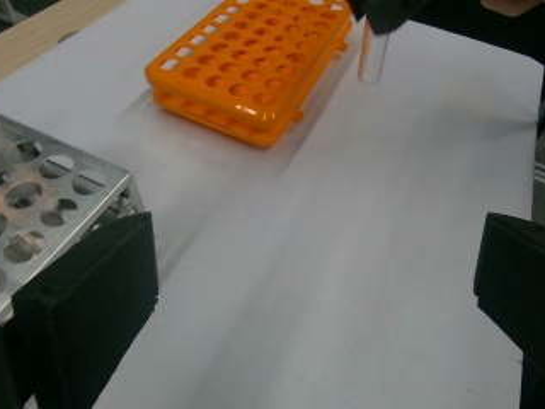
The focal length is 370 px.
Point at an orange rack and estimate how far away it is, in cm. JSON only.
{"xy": [249, 63], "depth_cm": 32.6}
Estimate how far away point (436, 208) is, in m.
0.315
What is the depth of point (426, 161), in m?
0.347
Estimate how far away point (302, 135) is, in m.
0.350
